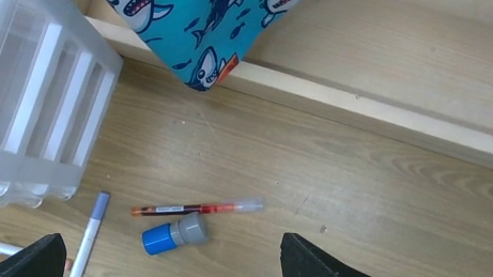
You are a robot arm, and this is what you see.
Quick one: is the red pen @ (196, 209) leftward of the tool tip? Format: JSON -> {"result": false}
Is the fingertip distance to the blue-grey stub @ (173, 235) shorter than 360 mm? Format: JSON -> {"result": true}
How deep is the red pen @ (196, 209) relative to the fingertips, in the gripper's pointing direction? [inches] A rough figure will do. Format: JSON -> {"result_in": 8}
